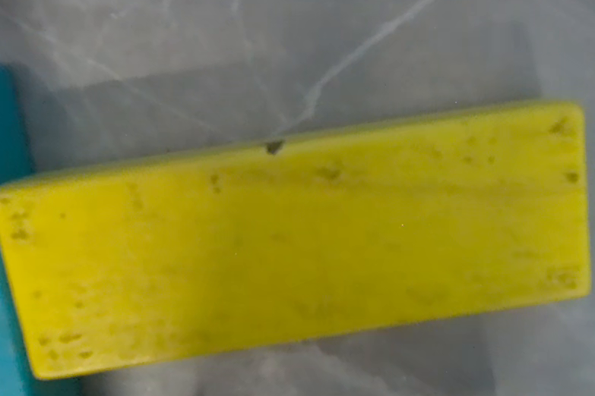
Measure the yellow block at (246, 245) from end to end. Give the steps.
Physical size ≈ 9.0 cm
Opposite edges: (10, 282), (586, 193)
Size in the image = √((586 - 10)² + (282 - 193)²) = 583 px
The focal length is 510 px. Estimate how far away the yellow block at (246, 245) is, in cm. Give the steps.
Depth = focal length · physical size / size in the image = 510 · 9.0 / 583 = 7.9 cm
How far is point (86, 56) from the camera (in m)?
0.09
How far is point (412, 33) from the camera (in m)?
0.09
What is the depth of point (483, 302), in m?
0.08
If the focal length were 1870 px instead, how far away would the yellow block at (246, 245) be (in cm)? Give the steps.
Depth = focal length · physical size / size in the image = 1870 · 9.0 / 583 = 28.9 cm
